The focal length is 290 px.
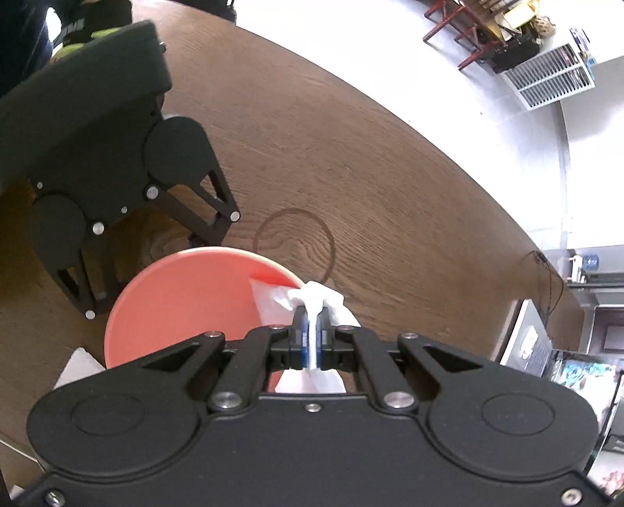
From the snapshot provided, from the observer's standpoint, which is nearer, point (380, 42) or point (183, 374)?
point (183, 374)

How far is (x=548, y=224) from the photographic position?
1924 mm

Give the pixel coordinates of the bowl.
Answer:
(187,296)

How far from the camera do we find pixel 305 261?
0.272 metres

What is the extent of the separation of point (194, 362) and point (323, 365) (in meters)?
0.050

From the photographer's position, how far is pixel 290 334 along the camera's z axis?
0.109 metres

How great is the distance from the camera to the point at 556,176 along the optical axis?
213.0 centimetres

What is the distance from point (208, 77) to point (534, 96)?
3093mm

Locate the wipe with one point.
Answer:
(323,298)

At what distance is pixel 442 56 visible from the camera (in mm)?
1495

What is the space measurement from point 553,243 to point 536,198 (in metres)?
0.488

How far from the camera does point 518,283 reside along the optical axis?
1.420 ft

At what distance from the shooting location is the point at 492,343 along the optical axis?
0.393 m

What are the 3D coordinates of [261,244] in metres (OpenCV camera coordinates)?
(-0.049, -0.017, 0.256)

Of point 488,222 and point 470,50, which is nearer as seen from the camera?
point 488,222

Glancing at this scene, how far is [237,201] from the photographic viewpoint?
248 millimetres

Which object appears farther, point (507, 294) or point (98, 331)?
point (507, 294)

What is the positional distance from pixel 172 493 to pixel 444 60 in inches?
88.25

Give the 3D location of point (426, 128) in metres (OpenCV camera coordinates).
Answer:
(0.586, -0.718, 1.357)
